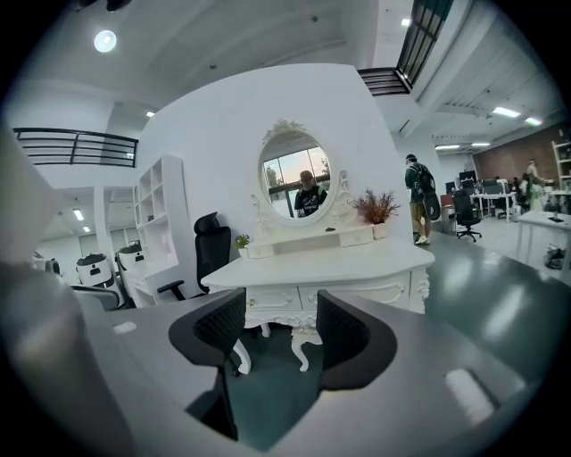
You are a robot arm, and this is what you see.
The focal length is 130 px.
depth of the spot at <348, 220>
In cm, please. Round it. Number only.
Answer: 73
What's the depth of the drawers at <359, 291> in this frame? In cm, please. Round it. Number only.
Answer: 38
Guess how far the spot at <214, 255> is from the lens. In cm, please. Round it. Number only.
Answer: 102
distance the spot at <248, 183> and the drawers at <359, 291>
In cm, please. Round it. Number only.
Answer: 96
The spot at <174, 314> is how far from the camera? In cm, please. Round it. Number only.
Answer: 4
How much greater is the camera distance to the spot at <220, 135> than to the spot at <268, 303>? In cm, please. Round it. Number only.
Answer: 52
